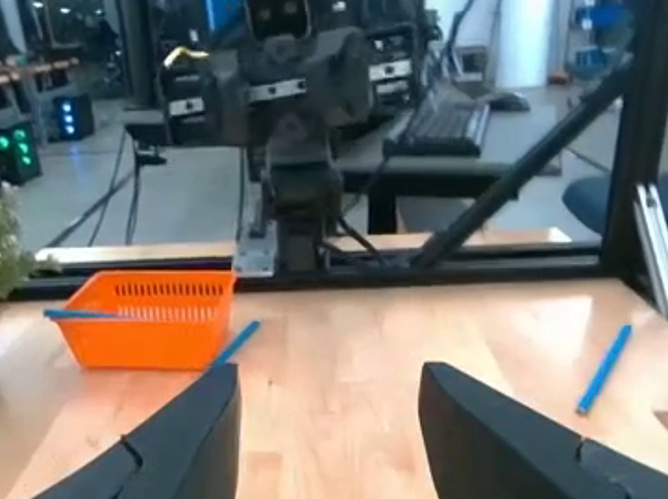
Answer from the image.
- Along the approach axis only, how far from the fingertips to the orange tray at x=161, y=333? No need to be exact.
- 16 inches or so.
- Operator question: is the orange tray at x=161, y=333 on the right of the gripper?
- no
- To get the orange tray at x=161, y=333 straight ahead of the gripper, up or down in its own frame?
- It's down.
